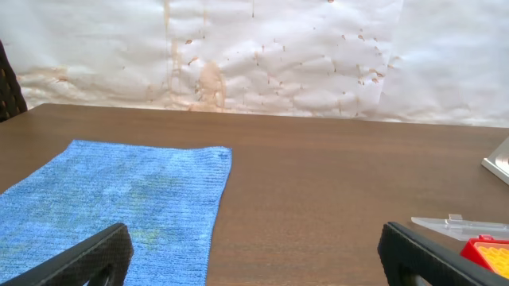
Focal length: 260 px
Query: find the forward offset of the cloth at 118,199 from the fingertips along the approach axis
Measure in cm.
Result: 19.5 cm.
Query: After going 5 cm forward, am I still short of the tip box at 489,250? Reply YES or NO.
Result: YES.
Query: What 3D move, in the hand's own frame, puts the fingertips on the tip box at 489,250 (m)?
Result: 0.211 m to the right, 0.116 m down, 0.108 m forward.
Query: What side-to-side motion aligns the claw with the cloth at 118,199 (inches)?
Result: 7.5 in to the left.
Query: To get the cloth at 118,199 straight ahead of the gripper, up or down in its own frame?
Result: Down.
